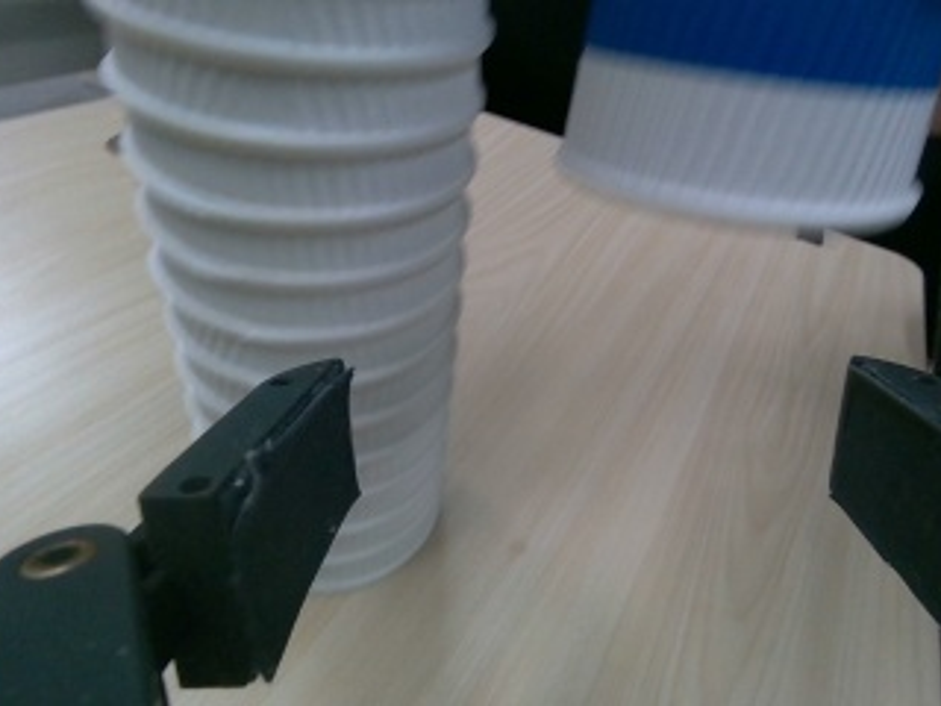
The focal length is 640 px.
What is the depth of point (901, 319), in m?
0.426
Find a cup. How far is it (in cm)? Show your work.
Location: (754, 101)
Edge pixels: (571, 114), (930, 114)
Size in pixels = 930 - 571 = 359 px
Real size ≈ 6.3 cm
Distance from the camera = focal length × real size / size in pixels = 640 × 6.3 / 359 = 11.2 cm
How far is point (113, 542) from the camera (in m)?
0.063
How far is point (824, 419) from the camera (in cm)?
32.6
